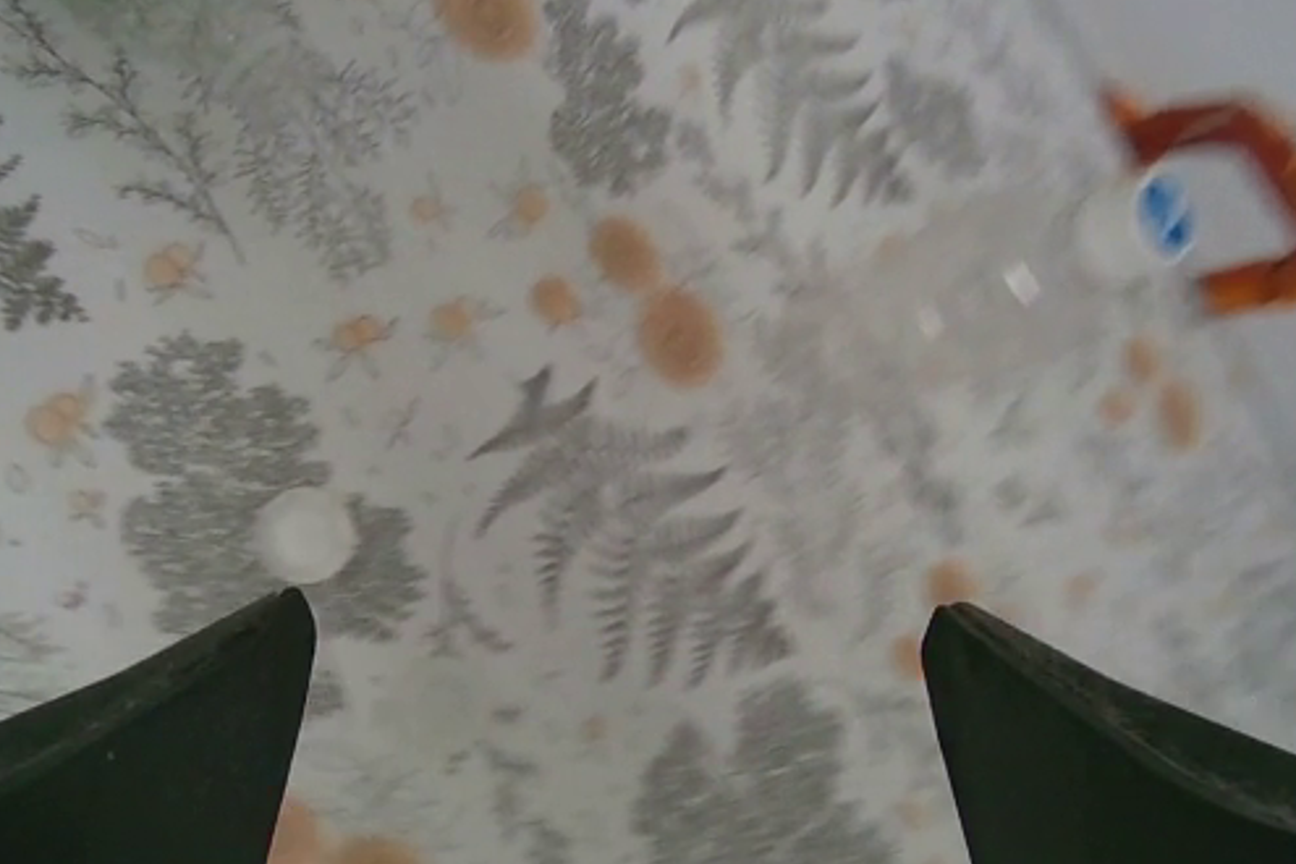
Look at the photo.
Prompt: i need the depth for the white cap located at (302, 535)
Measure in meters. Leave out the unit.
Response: 0.336

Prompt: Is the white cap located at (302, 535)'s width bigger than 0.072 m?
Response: No.

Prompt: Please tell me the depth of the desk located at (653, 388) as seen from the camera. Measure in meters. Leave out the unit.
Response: 0.410

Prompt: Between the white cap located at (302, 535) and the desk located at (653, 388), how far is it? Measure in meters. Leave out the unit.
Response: 0.149

